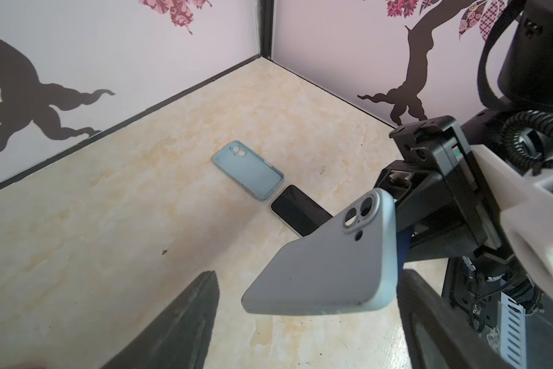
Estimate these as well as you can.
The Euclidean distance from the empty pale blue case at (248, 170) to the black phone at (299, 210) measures 13.9 cm.
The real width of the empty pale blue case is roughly 7.6 cm.
